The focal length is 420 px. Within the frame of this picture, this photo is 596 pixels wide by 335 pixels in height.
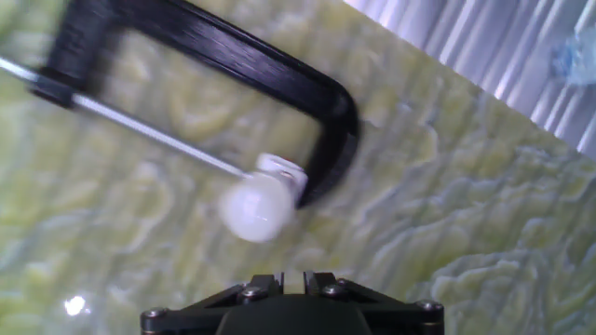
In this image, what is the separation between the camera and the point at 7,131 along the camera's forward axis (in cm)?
38.5

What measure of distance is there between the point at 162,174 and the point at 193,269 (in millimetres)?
105

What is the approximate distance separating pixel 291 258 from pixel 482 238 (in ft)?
0.771

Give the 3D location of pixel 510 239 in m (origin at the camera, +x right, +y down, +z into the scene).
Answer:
(0.256, 0.093, 0.517)

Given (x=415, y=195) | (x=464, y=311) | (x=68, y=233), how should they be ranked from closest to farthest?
(x=68, y=233), (x=415, y=195), (x=464, y=311)

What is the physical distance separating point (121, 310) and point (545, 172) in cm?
50.6

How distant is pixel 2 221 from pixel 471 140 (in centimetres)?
49.1

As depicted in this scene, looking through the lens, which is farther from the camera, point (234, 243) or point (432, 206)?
point (432, 206)

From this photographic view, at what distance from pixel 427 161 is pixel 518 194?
0.128m

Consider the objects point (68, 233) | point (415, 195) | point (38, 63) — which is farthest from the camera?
point (415, 195)

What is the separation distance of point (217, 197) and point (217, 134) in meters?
0.065

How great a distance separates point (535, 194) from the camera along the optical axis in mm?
515

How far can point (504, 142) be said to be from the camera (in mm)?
496

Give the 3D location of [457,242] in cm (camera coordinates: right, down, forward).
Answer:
(18.6, 9.4, 50.2)

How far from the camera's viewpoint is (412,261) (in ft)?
1.614

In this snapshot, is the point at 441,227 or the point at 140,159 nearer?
the point at 140,159

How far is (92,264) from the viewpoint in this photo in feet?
1.369

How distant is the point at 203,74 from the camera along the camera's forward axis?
41.4 centimetres

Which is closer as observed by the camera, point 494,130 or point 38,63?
point 38,63

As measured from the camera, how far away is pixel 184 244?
0.434 metres

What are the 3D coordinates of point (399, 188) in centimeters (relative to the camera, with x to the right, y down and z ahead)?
(11.2, 2.8, 47.6)

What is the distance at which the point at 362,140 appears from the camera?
458 millimetres

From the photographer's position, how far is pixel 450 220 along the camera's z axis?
49.5 centimetres
